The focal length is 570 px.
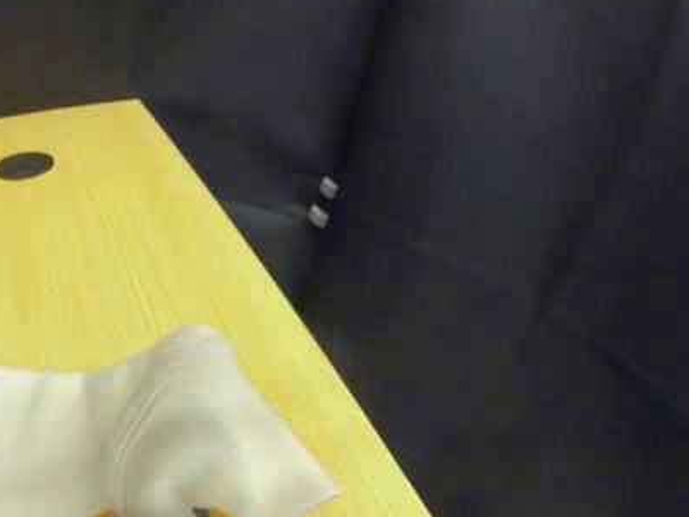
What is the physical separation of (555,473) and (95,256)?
50.5cm

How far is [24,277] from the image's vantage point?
29.6cm

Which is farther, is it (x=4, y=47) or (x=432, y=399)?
(x=432, y=399)

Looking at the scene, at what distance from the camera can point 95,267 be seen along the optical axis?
0.32 m

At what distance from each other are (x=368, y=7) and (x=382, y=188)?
22.5 cm

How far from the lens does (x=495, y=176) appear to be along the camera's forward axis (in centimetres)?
51.0

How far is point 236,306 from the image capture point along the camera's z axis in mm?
308

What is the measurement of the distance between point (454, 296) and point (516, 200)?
0.13m

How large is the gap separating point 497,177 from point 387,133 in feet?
0.44

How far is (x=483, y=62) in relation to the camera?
1.580 feet

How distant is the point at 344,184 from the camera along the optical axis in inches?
25.28

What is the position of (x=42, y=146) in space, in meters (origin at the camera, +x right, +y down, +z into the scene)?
(-0.277, -0.125, 0.456)

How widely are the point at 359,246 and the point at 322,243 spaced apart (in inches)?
2.68

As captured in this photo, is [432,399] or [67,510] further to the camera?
[432,399]

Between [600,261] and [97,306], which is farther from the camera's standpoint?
[600,261]

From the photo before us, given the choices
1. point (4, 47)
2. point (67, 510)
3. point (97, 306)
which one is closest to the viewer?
point (67, 510)

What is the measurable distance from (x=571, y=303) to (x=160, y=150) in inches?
16.14

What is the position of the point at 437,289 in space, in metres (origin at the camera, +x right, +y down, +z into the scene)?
(0.099, 0.035, 0.578)

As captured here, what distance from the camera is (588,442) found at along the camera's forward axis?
1.612 feet

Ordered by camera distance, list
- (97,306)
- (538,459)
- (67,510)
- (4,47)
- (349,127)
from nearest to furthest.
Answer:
(67,510), (97,306), (4,47), (538,459), (349,127)

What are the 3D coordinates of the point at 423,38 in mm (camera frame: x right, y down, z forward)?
(94, -242, 513)

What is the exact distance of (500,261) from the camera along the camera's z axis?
0.53m

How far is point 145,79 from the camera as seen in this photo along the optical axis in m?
0.54
